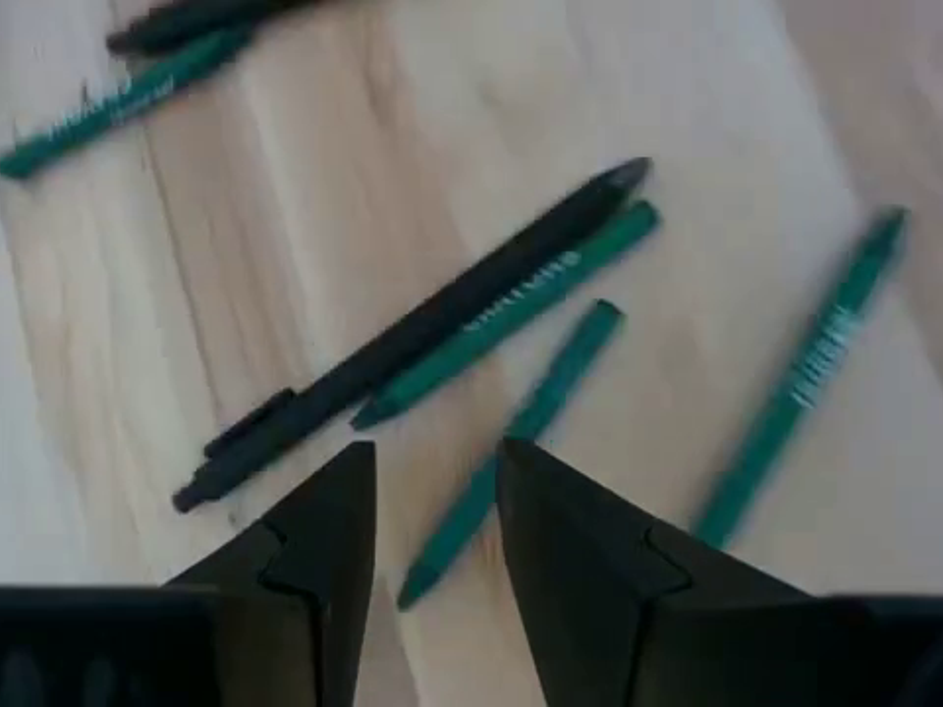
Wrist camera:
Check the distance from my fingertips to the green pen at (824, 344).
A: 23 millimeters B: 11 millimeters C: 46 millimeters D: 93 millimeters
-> D: 93 millimeters
